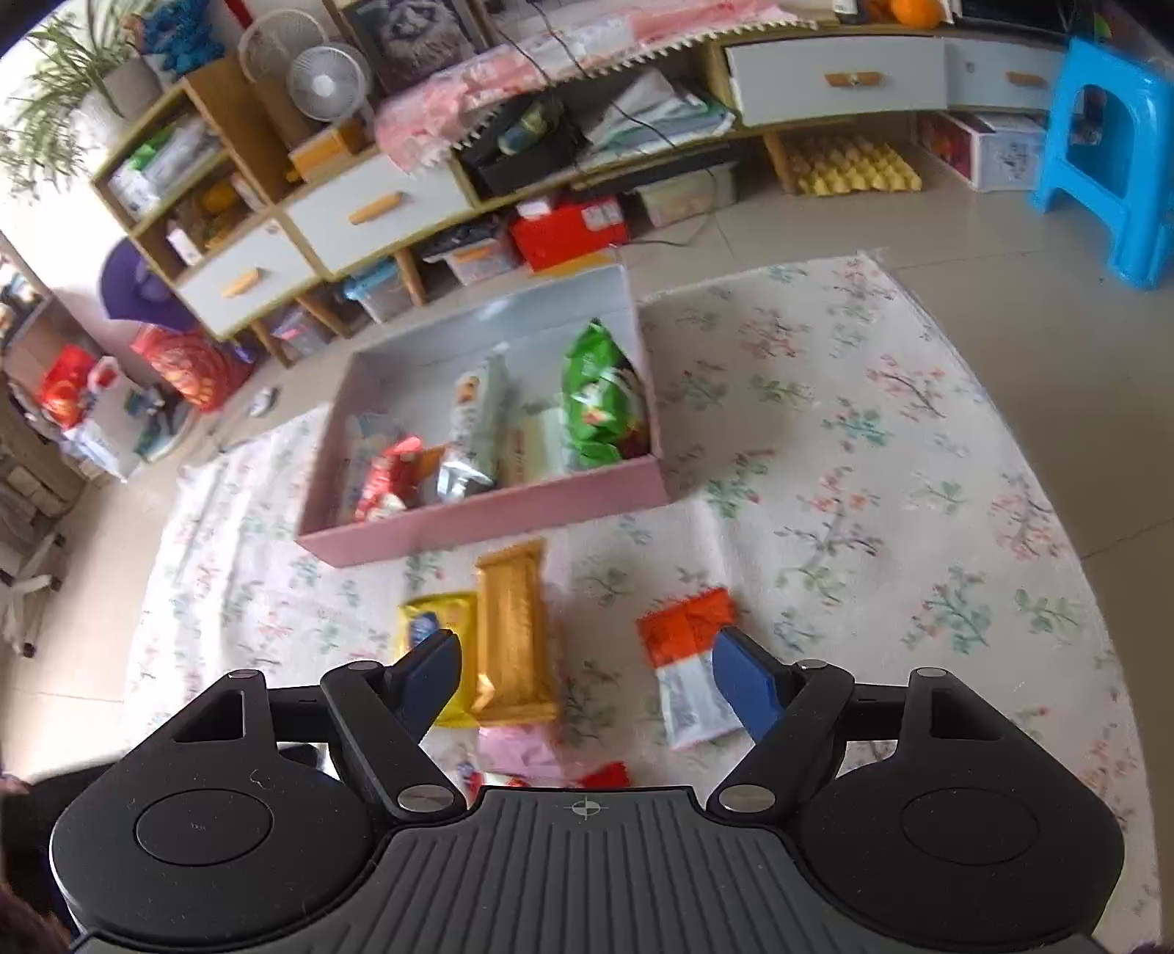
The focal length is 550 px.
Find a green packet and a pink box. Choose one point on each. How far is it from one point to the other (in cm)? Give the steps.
Green packet: pixel (605, 409), depth ≈ 28.7 cm
Pink box: pixel (405, 379), depth ≈ 44.1 cm
Offset across the image ≈ 17.5 cm
Depth offset = 44.1 - 28.7 = 15.4 cm
Distance = √(offset across the image² + depth offset²) = √(17.5² + 15.4²) = 23.3 cm
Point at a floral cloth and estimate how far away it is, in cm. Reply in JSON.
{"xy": [878, 528], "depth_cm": 25.4}
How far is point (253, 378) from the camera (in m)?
1.275
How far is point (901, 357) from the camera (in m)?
0.304
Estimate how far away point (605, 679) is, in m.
0.261
